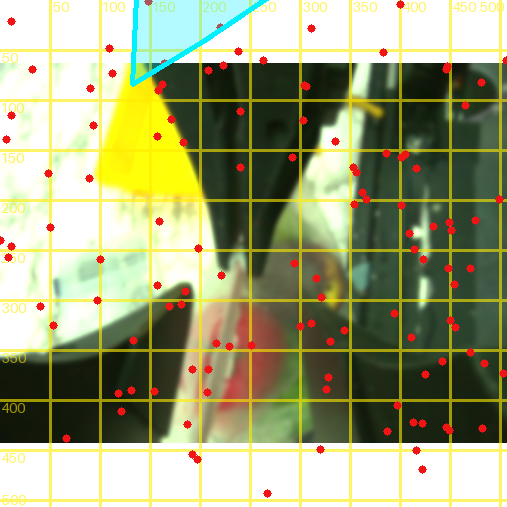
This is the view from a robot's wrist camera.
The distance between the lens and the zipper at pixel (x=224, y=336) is 14 centimetres.
